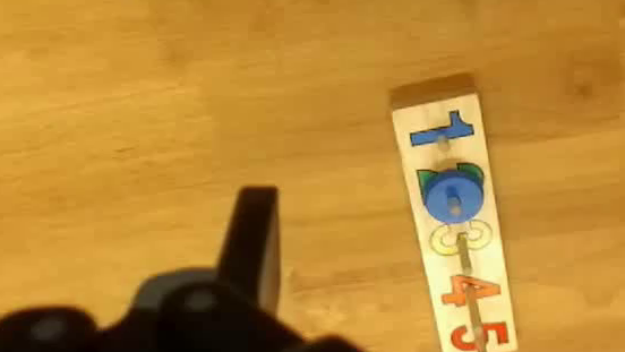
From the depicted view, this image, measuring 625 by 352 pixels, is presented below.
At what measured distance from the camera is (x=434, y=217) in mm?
538

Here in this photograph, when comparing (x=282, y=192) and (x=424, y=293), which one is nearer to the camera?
(x=282, y=192)

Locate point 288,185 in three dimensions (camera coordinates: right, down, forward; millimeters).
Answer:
(-15, 6, 546)

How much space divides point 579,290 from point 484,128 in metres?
0.154

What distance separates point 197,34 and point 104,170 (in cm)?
11.7

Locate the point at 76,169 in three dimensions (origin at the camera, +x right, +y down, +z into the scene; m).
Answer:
(-0.151, -0.005, 0.544)

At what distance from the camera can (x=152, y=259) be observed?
1.909 ft

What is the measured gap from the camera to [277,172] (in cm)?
54.0

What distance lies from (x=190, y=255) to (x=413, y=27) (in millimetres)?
222

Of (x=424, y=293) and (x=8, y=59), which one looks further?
(x=424, y=293)

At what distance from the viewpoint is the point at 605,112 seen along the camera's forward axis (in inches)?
20.05

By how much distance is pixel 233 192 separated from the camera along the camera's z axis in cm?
55.0

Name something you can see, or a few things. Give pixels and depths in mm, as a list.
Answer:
- rack [438,271]: 572 mm
- disc [448,198]: 528 mm

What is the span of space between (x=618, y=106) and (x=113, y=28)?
0.311m

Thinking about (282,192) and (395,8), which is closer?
(395,8)

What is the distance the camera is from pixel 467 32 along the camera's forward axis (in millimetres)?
483

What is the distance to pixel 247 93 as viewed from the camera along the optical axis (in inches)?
20.08

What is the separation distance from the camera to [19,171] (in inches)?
21.50
